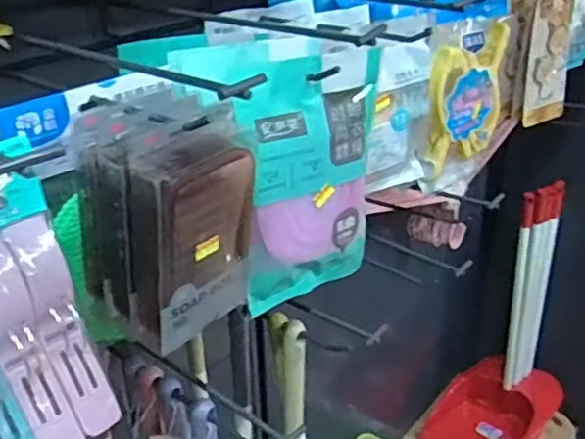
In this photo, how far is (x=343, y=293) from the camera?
6.502 feet

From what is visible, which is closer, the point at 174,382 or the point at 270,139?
the point at 270,139

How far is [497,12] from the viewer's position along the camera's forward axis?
77.8 centimetres

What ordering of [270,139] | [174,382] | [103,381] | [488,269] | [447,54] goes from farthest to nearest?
[488,269] → [447,54] → [174,382] → [270,139] → [103,381]

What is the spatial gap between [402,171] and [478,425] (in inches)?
53.18

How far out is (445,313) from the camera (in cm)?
201.8

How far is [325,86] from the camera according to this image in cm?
56.7

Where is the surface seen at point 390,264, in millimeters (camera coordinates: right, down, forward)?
(264, 120, 1825)

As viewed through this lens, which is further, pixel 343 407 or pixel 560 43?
pixel 343 407

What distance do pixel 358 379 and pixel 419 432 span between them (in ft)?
0.905

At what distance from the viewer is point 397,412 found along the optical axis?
214.5 cm

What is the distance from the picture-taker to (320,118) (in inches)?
22.11

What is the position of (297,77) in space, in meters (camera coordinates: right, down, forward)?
(0.004, -0.114, 0.550)

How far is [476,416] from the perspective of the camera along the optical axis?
6.217 feet

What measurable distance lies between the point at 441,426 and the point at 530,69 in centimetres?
118.3

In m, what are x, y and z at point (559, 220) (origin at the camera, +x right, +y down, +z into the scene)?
(0.677, 0.004, 1.709)

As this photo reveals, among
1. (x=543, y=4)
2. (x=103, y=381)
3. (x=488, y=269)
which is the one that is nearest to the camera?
(x=103, y=381)

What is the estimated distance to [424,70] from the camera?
0.723 m

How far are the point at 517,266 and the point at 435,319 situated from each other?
353 mm

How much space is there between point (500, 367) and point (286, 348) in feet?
4.678

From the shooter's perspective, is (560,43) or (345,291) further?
(345,291)

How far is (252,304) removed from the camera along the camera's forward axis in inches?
24.56

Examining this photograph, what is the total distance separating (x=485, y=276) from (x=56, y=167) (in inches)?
63.33
